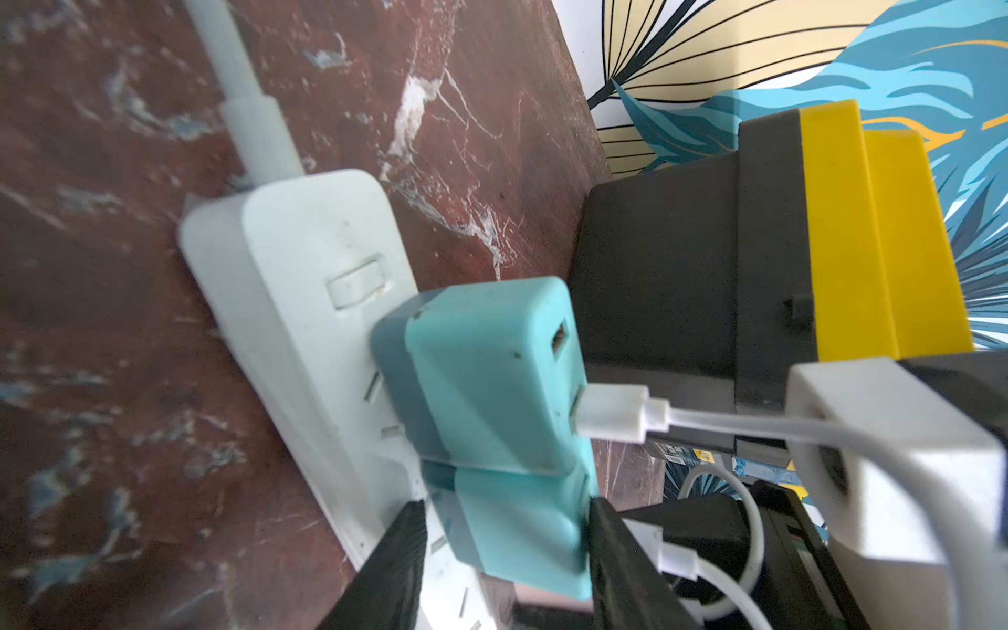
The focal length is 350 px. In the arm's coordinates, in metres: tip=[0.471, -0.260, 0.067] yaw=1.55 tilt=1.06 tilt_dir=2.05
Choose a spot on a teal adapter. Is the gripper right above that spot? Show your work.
Teal adapter: pixel (524, 545)
Spot straight below the gripper: (503, 513)
Error right in the picture ≈ -0.001 m
Error up in the picture ≈ -0.005 m
Picture right, in the arm's axes = (cos(yaw), sin(yaw)) = (cos(1.55), sin(1.55)) = (0.021, 1.000)
Picture up, in the arm's axes = (-sin(yaw), cos(yaw)) = (-1.000, 0.021)
Move = error right · picture right + error up · picture up = -0.001 · (0.021, 1.000) + (-0.005) · (-1.000, 0.021) = (0.005, -0.001) m
New position = tip + move = (0.471, -0.260) + (0.005, -0.001) = (0.476, -0.261) m
Distance to move = √(0.005² + (-0.001)²) = 0.005 m
Lined up (within 0.02 m)? 0.005 < 0.02, so yes
